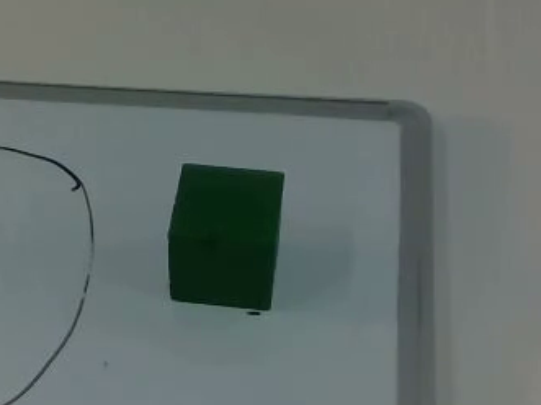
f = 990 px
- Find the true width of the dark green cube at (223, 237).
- Side to side, the width of the dark green cube at (223, 237) is about 50 mm.
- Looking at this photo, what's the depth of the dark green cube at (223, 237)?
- Relative to the camera, the dark green cube at (223, 237) sits at a depth of 451 mm.
